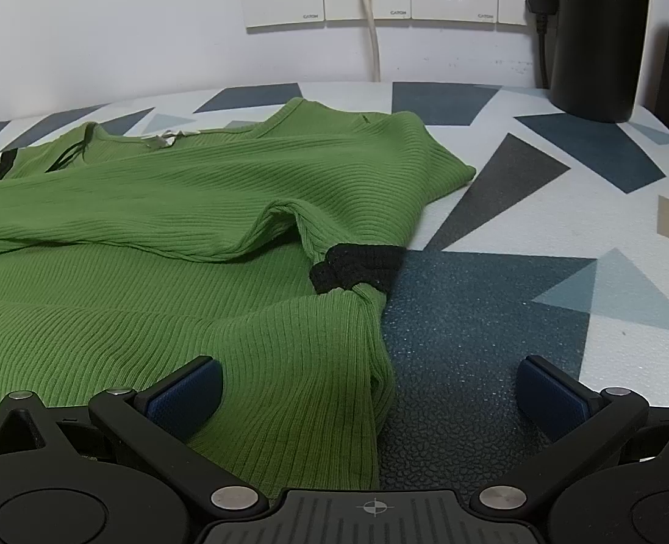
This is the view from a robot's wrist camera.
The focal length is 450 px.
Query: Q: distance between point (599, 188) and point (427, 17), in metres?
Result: 0.252 m
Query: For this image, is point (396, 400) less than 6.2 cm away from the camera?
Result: No
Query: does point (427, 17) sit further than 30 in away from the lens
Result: No
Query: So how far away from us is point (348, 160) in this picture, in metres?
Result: 0.222 m
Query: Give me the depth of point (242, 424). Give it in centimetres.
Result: 11.5 cm
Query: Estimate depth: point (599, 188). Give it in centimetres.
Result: 24.2 cm
